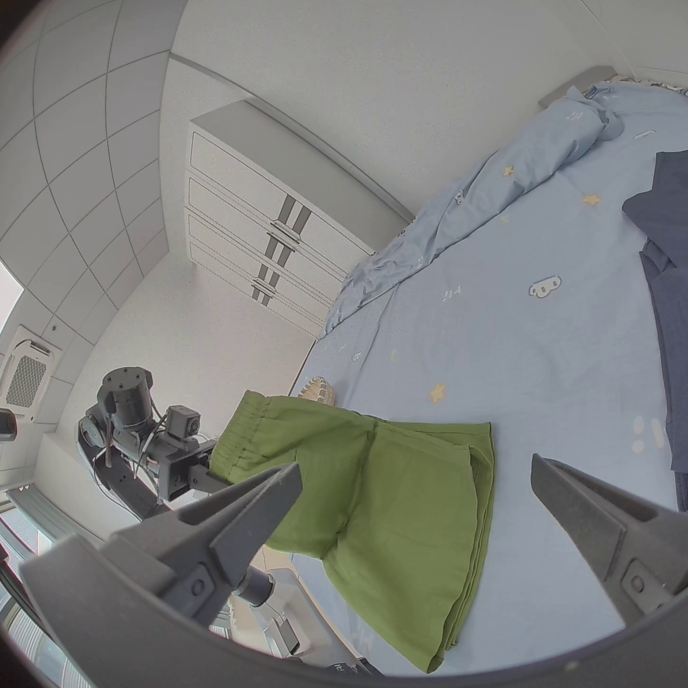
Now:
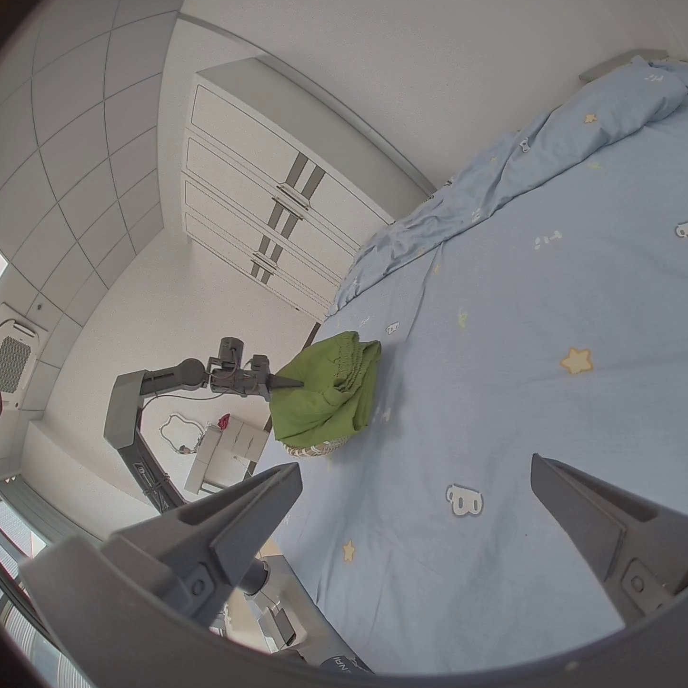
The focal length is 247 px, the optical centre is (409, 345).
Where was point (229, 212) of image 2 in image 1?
[230, 243]
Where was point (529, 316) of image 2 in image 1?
[424, 357]
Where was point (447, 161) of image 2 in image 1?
[423, 191]
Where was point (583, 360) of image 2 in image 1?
[440, 392]
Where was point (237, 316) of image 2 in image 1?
[241, 333]
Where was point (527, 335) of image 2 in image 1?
[419, 372]
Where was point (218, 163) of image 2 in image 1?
[217, 201]
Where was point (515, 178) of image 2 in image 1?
[448, 231]
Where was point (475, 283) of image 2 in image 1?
[406, 325]
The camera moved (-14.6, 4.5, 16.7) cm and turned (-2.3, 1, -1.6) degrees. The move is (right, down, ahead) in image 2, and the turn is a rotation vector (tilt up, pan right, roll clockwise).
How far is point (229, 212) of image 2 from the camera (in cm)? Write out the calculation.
Match in image 1: (230, 243)
Lens distortion: too large to triangulate
Depth ≈ 148.1 cm
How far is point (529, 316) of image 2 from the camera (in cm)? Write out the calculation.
Match in image 1: (424, 357)
Lens distortion: too large to triangulate
Depth ≈ 32.4 cm
